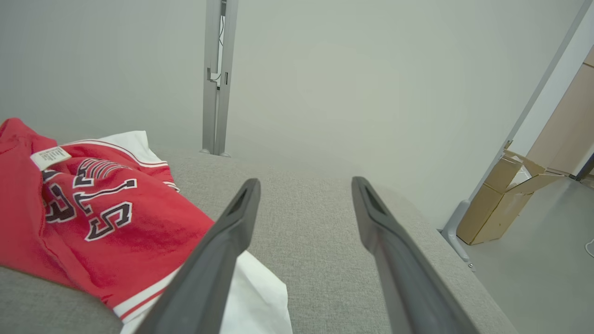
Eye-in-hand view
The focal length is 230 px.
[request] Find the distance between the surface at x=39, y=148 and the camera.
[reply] 268 millimetres.
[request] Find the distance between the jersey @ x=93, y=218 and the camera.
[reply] 226 millimetres.
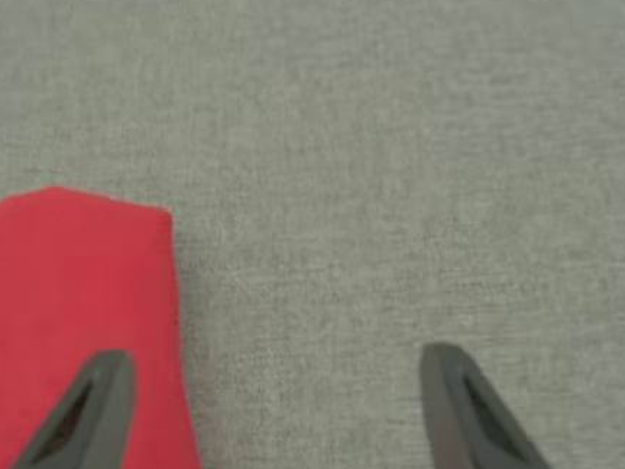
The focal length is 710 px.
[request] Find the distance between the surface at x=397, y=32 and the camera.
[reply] 249 millimetres.
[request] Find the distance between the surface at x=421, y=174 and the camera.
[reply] 211 millimetres.
